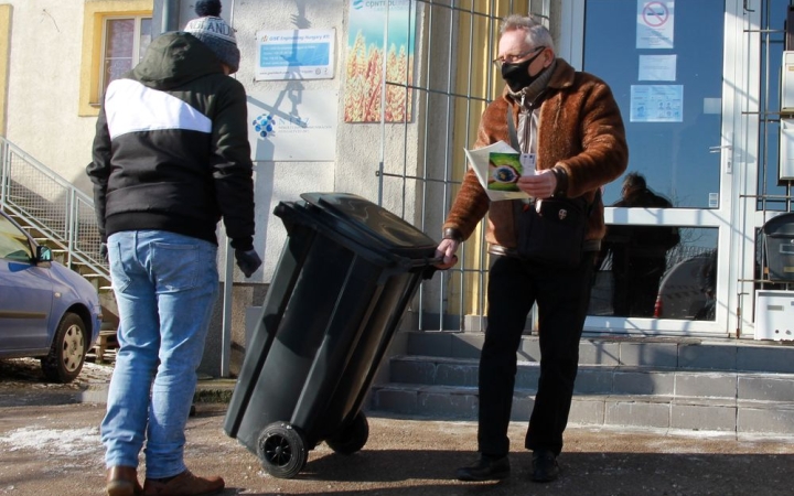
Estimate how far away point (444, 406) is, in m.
5.523
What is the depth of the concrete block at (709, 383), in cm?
545.3
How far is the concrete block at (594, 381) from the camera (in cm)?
561.7
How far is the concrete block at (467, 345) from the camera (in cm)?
622.7
